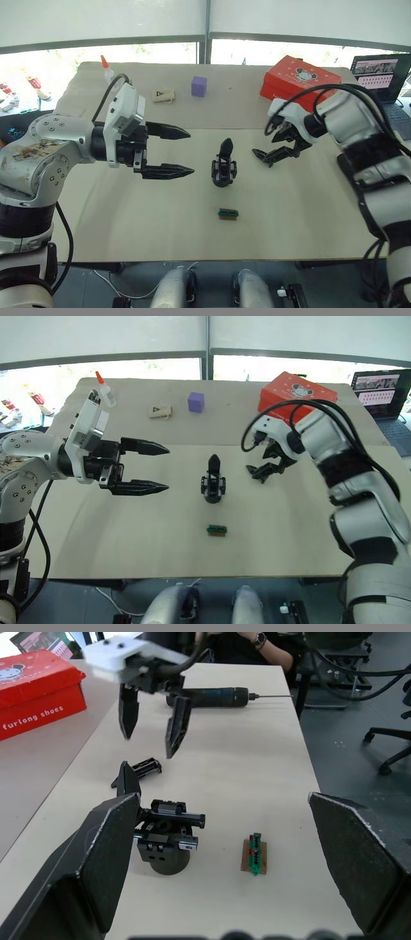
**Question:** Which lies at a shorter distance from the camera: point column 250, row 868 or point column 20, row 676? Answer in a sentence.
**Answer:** When point column 250, row 868 and point column 20, row 676 are compared by distance to the camera, the closer is point column 250, row 868.

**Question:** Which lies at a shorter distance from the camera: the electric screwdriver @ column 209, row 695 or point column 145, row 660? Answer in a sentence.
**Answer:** When the electric screwdriver @ column 209, row 695 and point column 145, row 660 are compared by distance to the camera, the closer is point column 145, row 660.

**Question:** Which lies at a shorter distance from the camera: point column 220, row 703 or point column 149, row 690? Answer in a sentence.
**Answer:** When point column 220, row 703 and point column 149, row 690 are compared by distance to the camera, the closer is point column 149, row 690.

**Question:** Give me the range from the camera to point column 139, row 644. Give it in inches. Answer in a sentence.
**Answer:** Looking through the camera, point column 139, row 644 is about 8.8 inches away.

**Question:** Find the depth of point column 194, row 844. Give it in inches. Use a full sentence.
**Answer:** The distance from the camera to point column 194, row 844 comes out to 9.4 inches.

